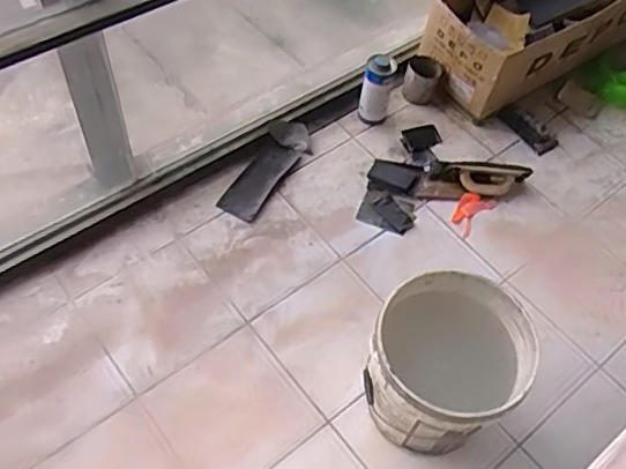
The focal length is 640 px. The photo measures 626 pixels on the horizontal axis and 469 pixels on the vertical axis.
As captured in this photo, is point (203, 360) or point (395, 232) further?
point (395, 232)

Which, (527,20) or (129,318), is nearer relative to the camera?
(129,318)

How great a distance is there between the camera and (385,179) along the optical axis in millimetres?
1881

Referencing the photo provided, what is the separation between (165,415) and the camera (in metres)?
1.495

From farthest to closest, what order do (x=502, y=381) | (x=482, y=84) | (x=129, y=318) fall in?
(x=482, y=84), (x=129, y=318), (x=502, y=381)

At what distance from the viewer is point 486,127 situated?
200.4cm

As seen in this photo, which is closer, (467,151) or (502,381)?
(502,381)

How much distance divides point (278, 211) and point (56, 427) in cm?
78.4

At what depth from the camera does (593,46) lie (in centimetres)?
206.7

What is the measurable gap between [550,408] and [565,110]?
1.036 metres

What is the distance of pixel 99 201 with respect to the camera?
173.7 centimetres

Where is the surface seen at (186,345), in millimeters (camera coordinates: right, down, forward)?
(-314, 277, 1601)

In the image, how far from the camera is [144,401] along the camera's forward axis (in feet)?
4.891

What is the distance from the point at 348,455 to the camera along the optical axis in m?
1.435

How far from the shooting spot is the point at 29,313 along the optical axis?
164.5 cm

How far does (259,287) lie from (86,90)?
0.635 m

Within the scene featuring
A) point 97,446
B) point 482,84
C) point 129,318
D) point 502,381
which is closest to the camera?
point 502,381

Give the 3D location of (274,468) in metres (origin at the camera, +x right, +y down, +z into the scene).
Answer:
(-0.086, 0.520, 1.432)

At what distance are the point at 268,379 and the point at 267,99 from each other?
36.16 inches

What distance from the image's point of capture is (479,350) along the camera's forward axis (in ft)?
4.368

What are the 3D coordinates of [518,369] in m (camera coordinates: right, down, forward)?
(0.414, 0.272, 1.301)

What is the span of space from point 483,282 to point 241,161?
0.833m

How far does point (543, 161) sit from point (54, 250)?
1.445 meters
